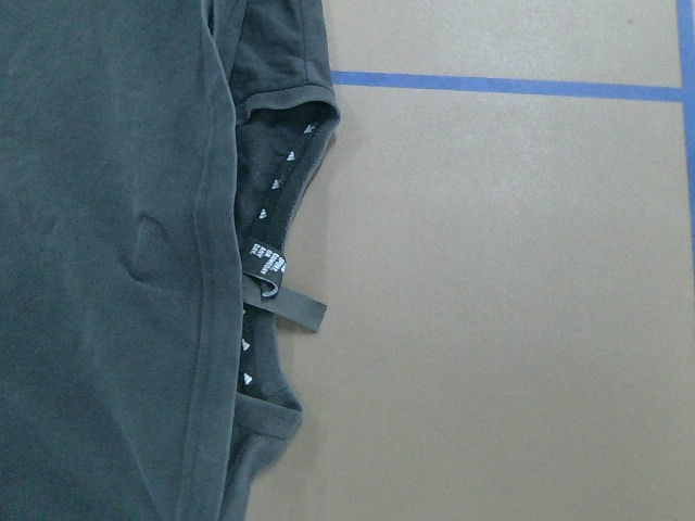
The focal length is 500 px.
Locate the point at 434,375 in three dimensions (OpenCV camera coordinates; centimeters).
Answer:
(4.7, 6.3, 27.2)

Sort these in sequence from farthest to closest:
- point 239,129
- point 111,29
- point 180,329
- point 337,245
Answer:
1. point 111,29
2. point 239,129
3. point 337,245
4. point 180,329

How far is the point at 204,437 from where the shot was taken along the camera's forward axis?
250 mm

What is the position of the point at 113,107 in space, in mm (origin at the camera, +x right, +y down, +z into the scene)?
(-148, -95, 315)

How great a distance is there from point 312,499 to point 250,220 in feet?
0.519

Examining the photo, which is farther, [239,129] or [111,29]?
[111,29]

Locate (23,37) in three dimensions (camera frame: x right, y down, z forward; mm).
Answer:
(-227, -155, 348)

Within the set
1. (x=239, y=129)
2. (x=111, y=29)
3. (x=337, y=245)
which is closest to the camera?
(x=337, y=245)

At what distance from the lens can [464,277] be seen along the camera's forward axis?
0.285 m

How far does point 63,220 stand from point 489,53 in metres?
0.282

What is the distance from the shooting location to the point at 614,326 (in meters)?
0.272

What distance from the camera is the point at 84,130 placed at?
31.7 cm

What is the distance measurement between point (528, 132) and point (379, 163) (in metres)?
0.092

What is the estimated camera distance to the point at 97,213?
293 millimetres

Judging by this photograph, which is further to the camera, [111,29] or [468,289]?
[111,29]

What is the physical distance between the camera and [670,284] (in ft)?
0.906

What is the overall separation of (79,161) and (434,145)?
0.720ft

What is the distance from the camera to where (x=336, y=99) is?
0.310 m

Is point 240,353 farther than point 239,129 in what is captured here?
No

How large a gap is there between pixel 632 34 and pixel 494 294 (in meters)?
0.195

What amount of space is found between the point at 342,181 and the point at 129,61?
16.4 cm

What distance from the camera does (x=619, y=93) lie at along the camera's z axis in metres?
0.309

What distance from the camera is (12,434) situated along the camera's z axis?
27.3 centimetres
